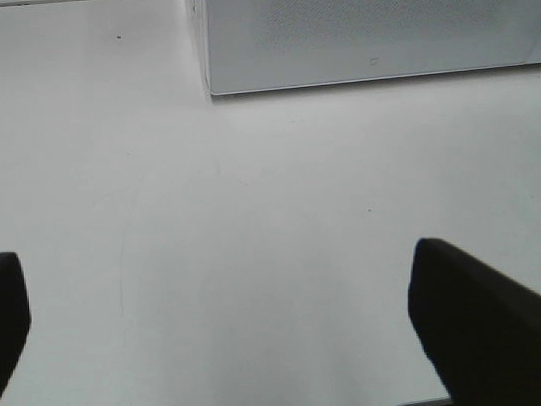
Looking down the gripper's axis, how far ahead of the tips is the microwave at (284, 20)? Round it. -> 39 centimeters
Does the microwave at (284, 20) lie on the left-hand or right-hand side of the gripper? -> right
